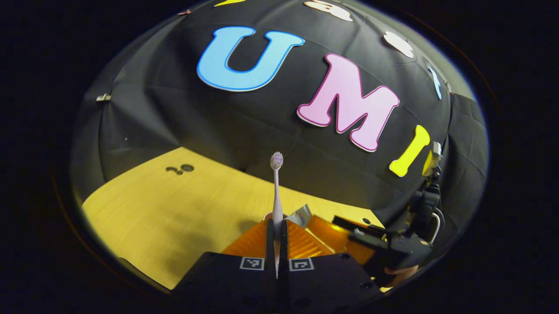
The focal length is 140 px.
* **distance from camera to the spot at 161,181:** 0.31 metres
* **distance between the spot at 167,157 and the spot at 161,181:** 0.16 metres
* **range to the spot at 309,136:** 0.46 metres
